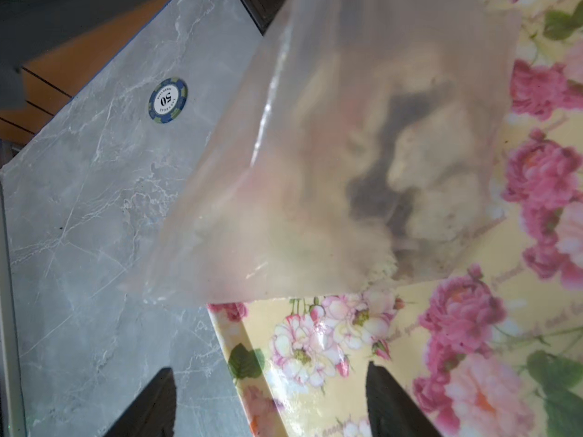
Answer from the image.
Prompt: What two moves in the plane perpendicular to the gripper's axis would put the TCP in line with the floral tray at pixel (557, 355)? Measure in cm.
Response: 11.8 cm right and 2.2 cm down

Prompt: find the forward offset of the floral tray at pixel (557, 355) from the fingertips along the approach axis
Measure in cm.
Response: 2.8 cm

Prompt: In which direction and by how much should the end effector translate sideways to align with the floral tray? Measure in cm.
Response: 11.8 cm right

